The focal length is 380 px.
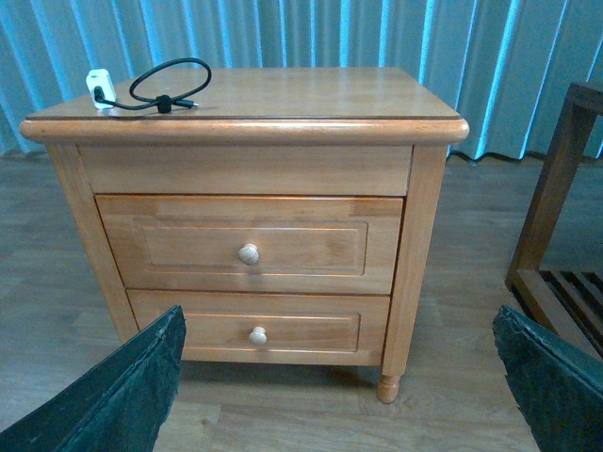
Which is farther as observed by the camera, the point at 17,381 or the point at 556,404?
the point at 17,381

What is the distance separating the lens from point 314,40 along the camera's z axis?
1.394 metres

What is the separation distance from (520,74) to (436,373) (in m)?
1.270

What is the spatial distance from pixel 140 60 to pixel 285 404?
1.372 metres

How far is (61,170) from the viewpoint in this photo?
0.432 m

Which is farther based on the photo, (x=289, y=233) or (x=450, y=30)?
(x=450, y=30)

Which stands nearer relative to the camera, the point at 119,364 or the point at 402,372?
the point at 119,364

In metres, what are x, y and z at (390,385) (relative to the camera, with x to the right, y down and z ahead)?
(0.146, 0.257, 0.618)

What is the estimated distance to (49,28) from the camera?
1.392 metres

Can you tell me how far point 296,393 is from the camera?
0.665 metres

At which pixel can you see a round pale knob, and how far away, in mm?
(248, 253), 458 mm

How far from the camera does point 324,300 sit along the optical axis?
20.43 inches

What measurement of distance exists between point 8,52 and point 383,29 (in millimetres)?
1455

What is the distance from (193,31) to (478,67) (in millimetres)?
1091

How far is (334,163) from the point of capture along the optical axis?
0.412 metres

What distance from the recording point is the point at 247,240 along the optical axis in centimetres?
47.2

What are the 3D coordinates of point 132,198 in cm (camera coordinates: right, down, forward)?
(-20.4, -3.9, 44.8)

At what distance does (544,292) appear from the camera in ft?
2.614
